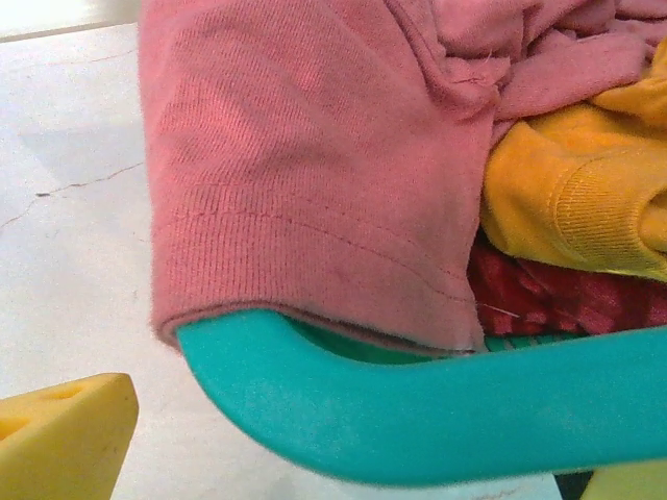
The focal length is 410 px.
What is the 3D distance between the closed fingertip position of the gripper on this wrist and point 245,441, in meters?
0.07

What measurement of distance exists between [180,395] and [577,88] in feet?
0.61

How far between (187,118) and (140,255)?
6.00 inches

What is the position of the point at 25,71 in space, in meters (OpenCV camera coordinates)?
(-0.280, -0.164, 0.372)

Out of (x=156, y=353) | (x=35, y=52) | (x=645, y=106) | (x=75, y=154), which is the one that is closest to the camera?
(x=645, y=106)

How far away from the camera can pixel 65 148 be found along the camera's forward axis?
0.923ft

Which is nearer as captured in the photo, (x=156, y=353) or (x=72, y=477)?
(x=72, y=477)

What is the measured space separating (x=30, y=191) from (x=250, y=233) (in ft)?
0.87

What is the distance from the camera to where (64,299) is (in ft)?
0.66

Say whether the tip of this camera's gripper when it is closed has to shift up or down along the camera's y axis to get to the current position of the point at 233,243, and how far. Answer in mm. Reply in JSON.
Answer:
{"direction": "up", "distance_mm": 35}

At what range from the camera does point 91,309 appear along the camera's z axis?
0.634 feet

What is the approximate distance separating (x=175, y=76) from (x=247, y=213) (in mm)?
38

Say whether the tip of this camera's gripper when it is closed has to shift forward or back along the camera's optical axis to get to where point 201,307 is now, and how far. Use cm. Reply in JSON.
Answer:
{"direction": "back", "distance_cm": 3.5}

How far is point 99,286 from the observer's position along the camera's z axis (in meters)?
0.20

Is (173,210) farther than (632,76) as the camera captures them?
No

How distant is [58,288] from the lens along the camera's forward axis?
8.07 inches

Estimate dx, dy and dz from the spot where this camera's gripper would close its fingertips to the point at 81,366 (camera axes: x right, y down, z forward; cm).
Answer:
(-10.9, 1.7, 8.2)

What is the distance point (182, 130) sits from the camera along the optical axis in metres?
0.08

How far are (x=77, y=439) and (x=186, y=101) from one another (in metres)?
0.07

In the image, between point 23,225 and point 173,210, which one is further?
point 23,225

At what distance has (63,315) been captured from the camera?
0.636ft

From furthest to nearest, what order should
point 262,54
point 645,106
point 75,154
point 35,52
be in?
point 35,52, point 75,154, point 645,106, point 262,54

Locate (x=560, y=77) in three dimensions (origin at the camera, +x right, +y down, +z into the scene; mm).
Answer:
(81, -61, 144)

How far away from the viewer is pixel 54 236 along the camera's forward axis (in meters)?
0.23

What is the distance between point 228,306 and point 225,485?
108 mm

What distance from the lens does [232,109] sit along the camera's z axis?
75 millimetres

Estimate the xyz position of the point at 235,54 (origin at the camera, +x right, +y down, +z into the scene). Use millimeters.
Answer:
(-20, -40, 83)
